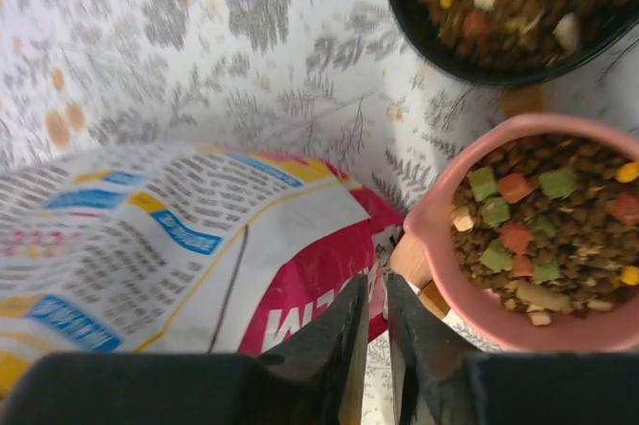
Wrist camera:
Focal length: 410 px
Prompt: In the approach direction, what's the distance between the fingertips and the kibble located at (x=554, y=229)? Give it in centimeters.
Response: 5.5 cm

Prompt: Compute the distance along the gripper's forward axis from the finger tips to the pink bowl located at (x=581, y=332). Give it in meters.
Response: 0.018 m

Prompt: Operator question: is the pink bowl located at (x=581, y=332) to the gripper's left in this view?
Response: no

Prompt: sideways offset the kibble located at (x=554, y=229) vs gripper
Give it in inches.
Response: 3.6 in right

